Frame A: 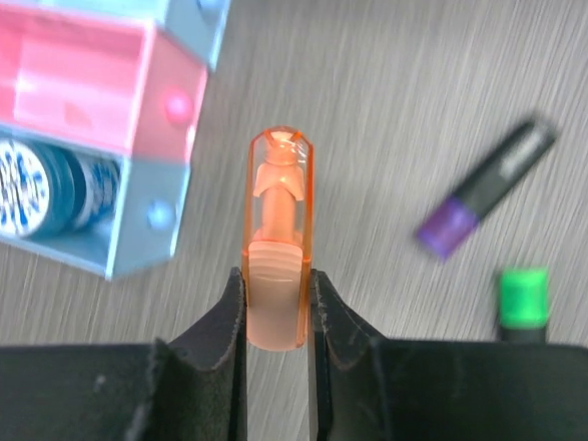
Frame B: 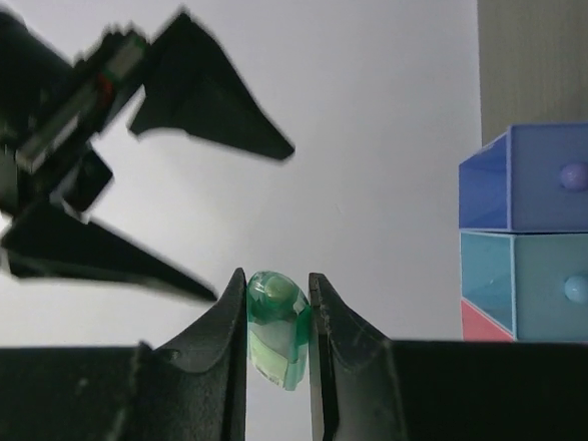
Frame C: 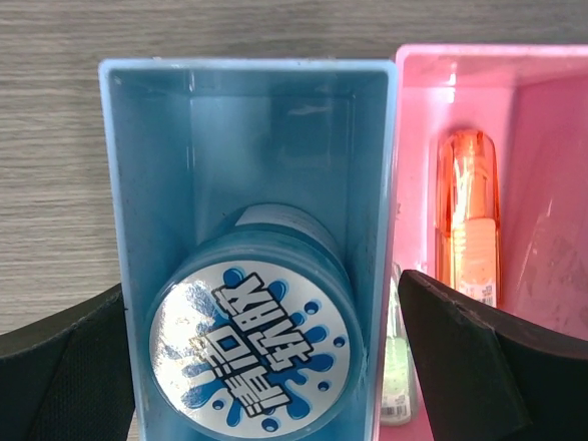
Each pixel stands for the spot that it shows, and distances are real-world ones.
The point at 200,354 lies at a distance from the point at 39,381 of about 4.4 cm.
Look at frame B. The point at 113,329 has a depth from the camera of 65.2 cm.
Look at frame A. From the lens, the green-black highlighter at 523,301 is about 24.4 cm away.
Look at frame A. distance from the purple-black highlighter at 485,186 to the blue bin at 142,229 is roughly 22.1 cm
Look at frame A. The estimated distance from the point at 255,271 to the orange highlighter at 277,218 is 2.0 cm.
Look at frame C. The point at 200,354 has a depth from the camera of 11.1 cm.
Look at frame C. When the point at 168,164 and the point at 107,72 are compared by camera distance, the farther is the point at 168,164.
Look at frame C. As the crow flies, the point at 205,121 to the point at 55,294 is 11.0 cm.
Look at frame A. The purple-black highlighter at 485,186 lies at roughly 24.8 cm from the camera.
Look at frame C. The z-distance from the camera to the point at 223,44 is 16.3 cm.
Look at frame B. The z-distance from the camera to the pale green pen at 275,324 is 12.9 cm.
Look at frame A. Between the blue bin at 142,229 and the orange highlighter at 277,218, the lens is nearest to the orange highlighter.
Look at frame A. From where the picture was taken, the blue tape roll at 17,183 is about 24.6 cm away.
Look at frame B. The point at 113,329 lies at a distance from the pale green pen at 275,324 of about 62.0 cm.
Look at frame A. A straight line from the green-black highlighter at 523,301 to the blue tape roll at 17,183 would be 32.7 cm long.
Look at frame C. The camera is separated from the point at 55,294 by 18.5 cm.
